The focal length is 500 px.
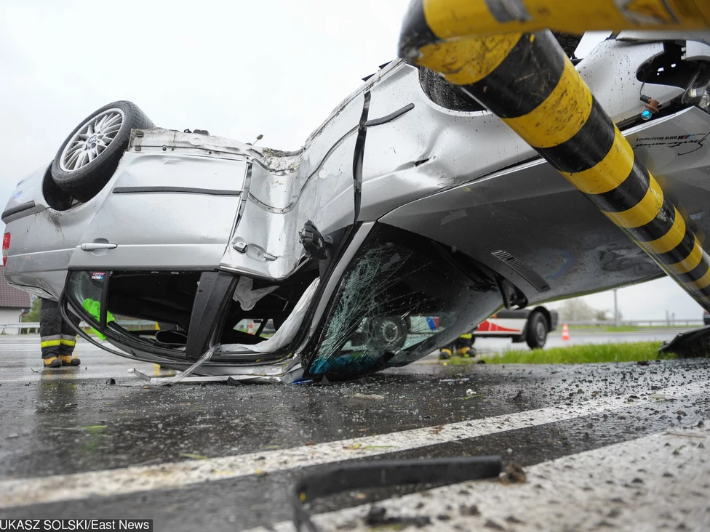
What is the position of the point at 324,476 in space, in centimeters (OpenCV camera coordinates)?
(-6, 45, 106)

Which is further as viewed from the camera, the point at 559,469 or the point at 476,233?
the point at 476,233

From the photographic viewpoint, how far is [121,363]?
6.36m

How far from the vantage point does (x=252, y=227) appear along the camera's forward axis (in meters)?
3.24

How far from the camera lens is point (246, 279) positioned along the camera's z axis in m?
3.28

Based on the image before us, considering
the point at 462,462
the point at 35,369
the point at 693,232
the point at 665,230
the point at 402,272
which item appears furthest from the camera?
the point at 35,369

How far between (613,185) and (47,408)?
245 cm

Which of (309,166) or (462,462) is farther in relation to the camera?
(309,166)

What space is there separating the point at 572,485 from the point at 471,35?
0.99m

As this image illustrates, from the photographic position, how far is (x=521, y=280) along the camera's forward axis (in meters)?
3.31

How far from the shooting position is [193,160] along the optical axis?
3351 millimetres

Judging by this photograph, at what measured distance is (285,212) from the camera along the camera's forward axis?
340 cm

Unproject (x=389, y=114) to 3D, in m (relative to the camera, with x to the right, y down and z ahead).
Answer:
(0.18, -0.79, 2.61)

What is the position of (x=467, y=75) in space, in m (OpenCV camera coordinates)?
(0.24, -0.42, 1.09)

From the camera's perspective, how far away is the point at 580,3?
869 millimetres

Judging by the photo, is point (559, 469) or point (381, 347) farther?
point (381, 347)

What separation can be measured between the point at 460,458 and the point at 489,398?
1521 millimetres

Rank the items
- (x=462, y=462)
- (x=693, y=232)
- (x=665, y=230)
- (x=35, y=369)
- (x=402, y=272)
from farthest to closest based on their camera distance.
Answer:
(x=35, y=369), (x=402, y=272), (x=693, y=232), (x=665, y=230), (x=462, y=462)

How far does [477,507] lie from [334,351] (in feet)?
7.16

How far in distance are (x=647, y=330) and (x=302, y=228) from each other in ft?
93.3

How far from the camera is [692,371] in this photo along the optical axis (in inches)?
145

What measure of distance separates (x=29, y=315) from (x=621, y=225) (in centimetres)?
4008

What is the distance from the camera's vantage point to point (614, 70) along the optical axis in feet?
6.11
